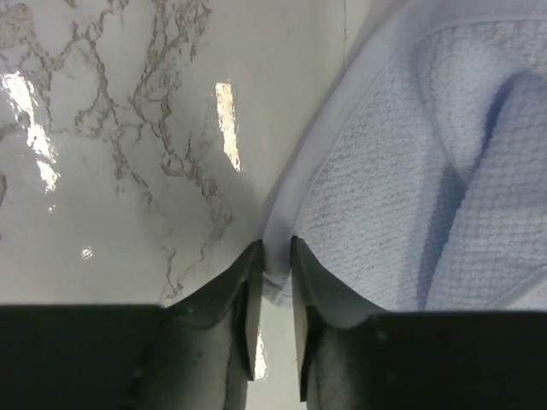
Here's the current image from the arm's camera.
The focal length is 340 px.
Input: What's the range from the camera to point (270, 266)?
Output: 15.2 cm.
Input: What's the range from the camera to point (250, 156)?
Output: 13.3 cm.
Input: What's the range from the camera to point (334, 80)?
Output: 13.5 cm.
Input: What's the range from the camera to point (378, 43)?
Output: 13.1 cm.
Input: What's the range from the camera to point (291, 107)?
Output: 13.2 cm.
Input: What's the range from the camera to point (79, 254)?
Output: 12.2 cm.
